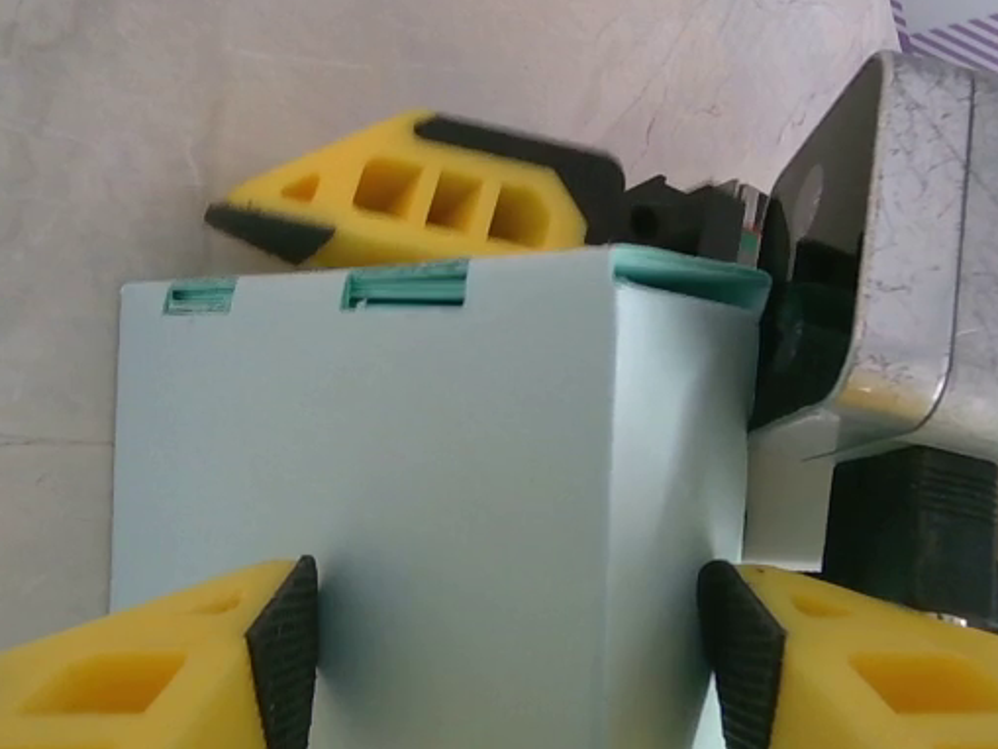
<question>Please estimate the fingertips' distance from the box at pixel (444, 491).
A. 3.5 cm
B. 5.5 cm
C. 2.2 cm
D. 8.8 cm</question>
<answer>C. 2.2 cm</answer>
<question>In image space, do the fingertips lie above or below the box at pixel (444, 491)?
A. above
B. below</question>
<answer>B. below</answer>
